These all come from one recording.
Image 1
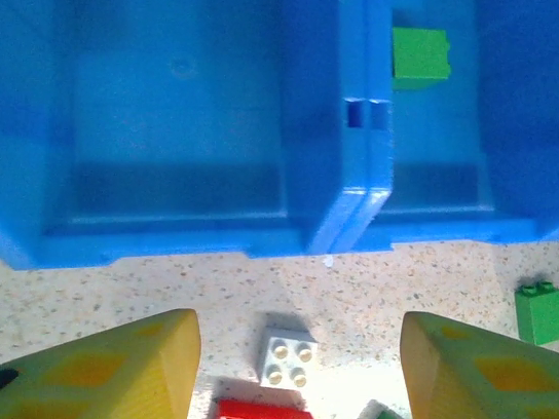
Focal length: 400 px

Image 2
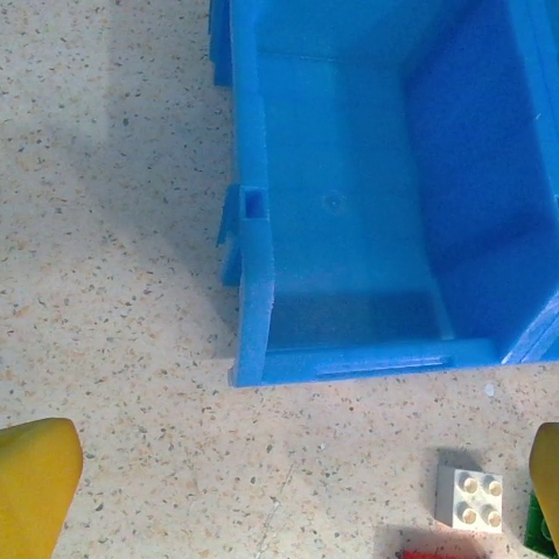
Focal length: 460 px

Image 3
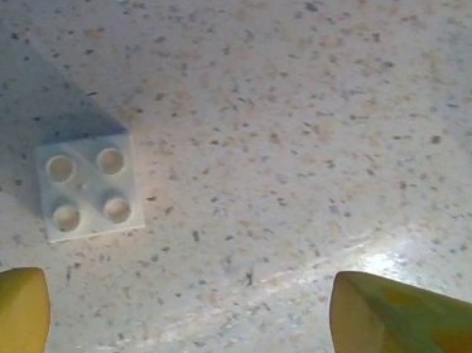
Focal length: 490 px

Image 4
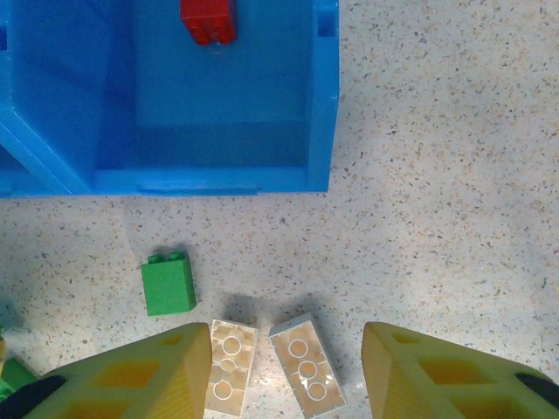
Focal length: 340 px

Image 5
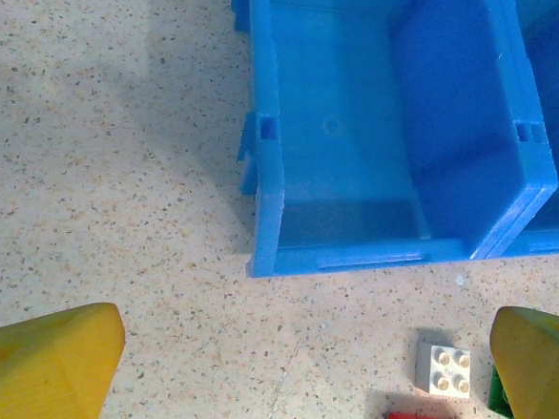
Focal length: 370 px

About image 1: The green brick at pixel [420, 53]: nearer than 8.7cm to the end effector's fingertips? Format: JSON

{"value": false}

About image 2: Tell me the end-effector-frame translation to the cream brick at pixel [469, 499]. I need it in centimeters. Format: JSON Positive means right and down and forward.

{"right_cm": 9.5, "down_cm": 15.6, "forward_cm": 10.6}

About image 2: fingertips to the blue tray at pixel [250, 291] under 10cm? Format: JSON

{"value": true}

